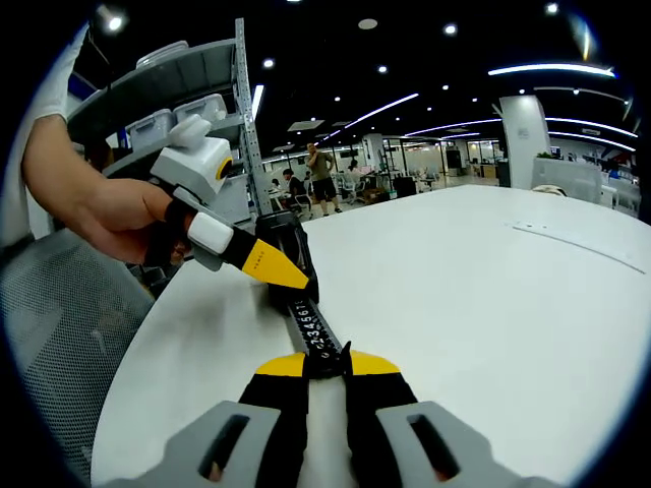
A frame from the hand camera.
Estimate depth: the spot at (201, 140).
Answer:
Close to 6.4 in.
Report the point-to-point distance between the blade located at (312, 325) and the spot at (432, 235).
Answer:
The distance is about 9.9 in.
Hey, which is nearer the camera, the spot at (407, 257) or the spot at (432, 235)?
Answer:
I'd say the spot at (407, 257).
Can you see whether the blade located at (312, 325) or the spot at (326, 141) is farther from the camera?
Answer:
It's the spot at (326, 141).
The spot at (370, 190) is how far from the camera?
Answer:
It's roughly 175.9 in from the lens.
Depth estimate for the spot at (179, 398), please.
Answer:
That's 3.9 in.
What's the 3D distance the spot at (179, 398) to the spot at (201, 140)?
Answer:
8.8 in or so.
What distance is the spot at (485, 333) from the camera at?
Answer:
It's 4.4 in away.
